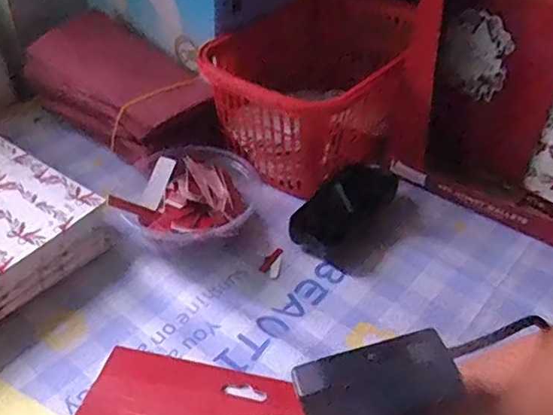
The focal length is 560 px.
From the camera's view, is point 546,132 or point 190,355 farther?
point 546,132

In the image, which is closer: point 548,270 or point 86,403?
point 86,403

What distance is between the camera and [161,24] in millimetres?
562

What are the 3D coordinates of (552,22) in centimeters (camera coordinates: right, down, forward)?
(20.2, -13.6, 42.1)

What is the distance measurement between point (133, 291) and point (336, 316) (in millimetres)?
155

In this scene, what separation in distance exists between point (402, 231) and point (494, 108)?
0.131 metres

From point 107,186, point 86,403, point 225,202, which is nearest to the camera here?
point 86,403

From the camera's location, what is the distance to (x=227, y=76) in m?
0.455

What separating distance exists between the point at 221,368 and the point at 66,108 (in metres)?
0.321

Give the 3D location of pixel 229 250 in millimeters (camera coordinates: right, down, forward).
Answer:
(-40, 36, 466)

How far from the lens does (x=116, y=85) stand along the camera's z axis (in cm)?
52.1

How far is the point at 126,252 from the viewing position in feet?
1.488

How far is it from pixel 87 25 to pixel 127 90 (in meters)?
0.100

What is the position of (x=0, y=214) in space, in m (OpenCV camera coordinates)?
(-0.211, 0.005, 0.422)

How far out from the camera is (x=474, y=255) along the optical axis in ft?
1.529

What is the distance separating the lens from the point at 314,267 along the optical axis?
45.0 cm

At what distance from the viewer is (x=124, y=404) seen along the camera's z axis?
1.168ft

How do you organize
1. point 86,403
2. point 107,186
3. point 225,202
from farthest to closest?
point 107,186
point 225,202
point 86,403

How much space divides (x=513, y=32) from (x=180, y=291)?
33.0 centimetres

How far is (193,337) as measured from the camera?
398 millimetres

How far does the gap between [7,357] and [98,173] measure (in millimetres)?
209

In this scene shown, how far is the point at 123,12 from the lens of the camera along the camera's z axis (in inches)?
23.46

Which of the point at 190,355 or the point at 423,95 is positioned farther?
the point at 423,95
